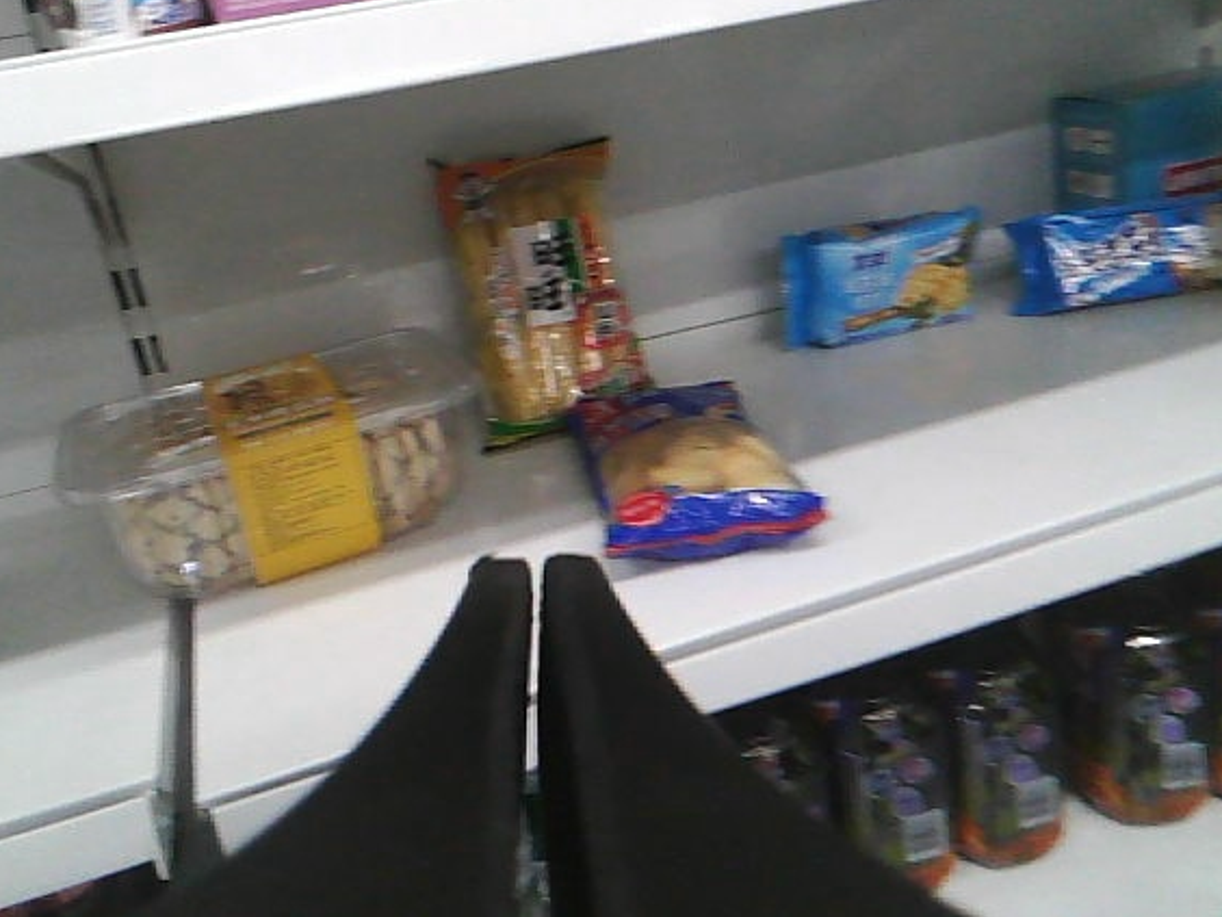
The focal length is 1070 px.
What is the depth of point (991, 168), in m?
0.916
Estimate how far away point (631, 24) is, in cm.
40.8
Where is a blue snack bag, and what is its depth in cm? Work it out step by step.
Location: (1142, 250)
Opposite edges: (1113, 206), (1124, 300)
Span in the image = sqrt((1124 - 1113)^2 + (300 - 206)^2) = 95 px
Actual span ≈ 7.1 cm
Distance from the camera = focal length * actual span / span in the image = 1070 * 7.1 / 95 = 80.0 cm
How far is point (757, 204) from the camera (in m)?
0.852
